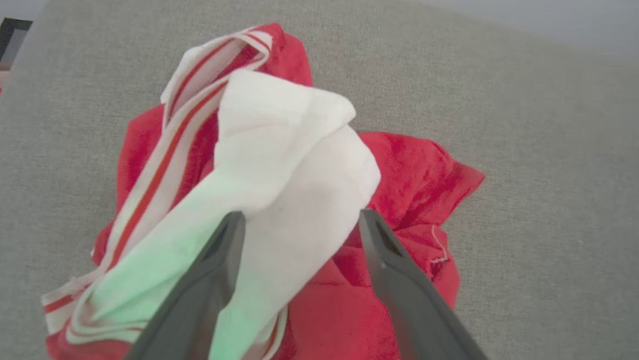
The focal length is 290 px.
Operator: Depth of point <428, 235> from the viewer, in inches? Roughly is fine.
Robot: The camera is 7in from point <428, 235>.
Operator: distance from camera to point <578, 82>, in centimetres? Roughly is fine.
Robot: Point <578, 82> sits about 26cm away.
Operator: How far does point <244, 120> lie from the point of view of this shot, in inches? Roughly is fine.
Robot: I'd estimate 5in.
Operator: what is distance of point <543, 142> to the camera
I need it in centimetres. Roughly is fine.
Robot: Looks like 24cm.
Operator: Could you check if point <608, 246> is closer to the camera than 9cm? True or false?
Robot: false
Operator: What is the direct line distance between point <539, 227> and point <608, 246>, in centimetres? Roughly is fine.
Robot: They're about 6cm apart.
